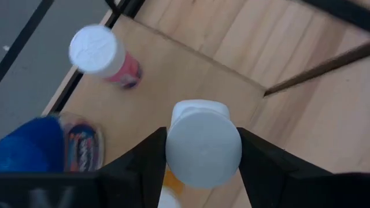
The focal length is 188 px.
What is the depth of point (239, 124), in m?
0.210
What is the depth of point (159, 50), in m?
0.221
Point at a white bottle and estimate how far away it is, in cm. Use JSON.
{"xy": [201, 141], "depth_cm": 9.2}
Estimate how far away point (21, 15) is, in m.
1.220
